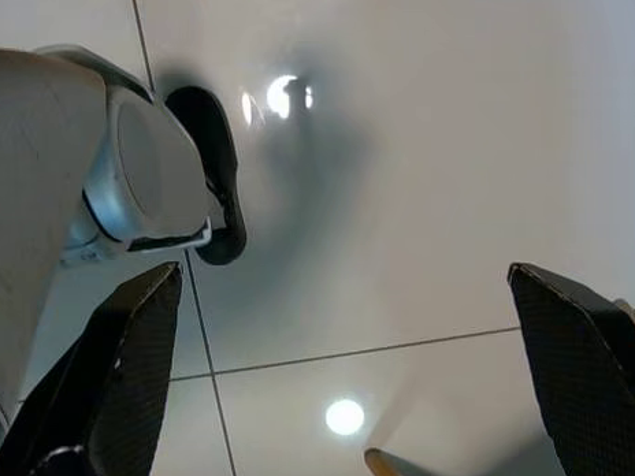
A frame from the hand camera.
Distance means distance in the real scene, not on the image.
<question>How far is it from the point at (151, 449) over to the point at (325, 127)? Answer in a sentence.</question>
<answer>It comes to 53.7 centimeters.</answer>
<question>How far is it from the point at (361, 207) over to the point at (435, 311)? Answer in a sentence.</question>
<answer>It comes to 16.3 centimeters.</answer>
<question>How far is it from the point at (167, 47) over to the point at (112, 126)? Answer in a sentence.</question>
<answer>It comes to 37.7 centimeters.</answer>
<question>Along the viewing direction, how far away is the point at (361, 207)? Answer in a sentence.</question>
<answer>It's roughly 63.5 centimeters from the lens.</answer>
<question>please estimate depth for the point at (435, 311)
Tell me briefly.</question>
<answer>Roughly 68.3 centimeters.</answer>
<question>Where along the depth axis is the point at (325, 127), counting from the camera? Tell me briefly.</question>
<answer>Close to 60.4 centimeters.</answer>
<question>What's farther from the viewpoint: the point at (47, 26) or the point at (112, 126)? Answer in a sentence.</question>
<answer>The point at (47, 26), it's more distant.</answer>
